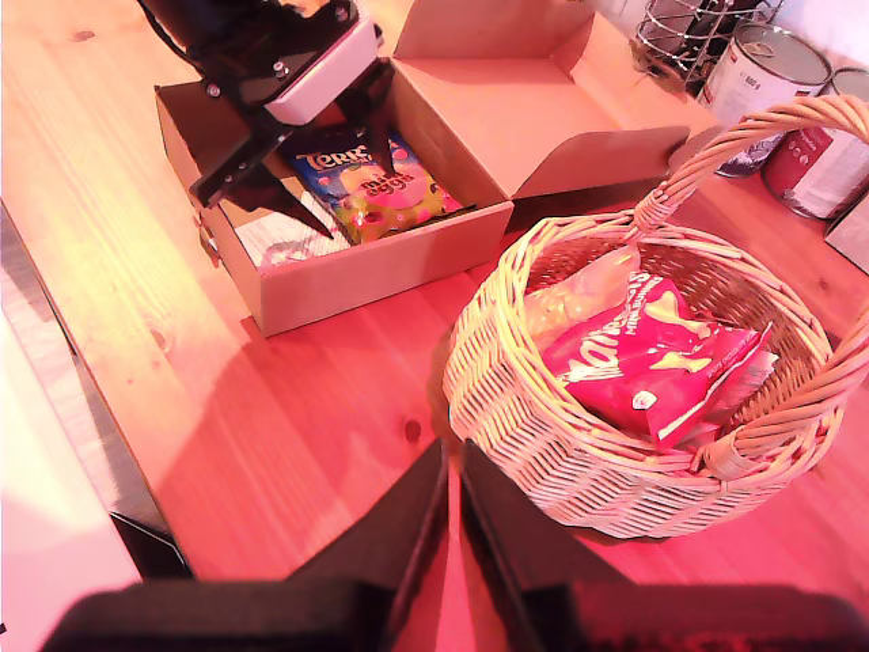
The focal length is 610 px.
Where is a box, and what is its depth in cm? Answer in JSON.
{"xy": [526, 102], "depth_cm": 58.2}
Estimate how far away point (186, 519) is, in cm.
34.7
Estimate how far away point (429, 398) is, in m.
0.427
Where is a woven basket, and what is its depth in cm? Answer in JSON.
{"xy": [589, 474], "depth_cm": 29.8}
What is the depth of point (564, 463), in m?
0.298
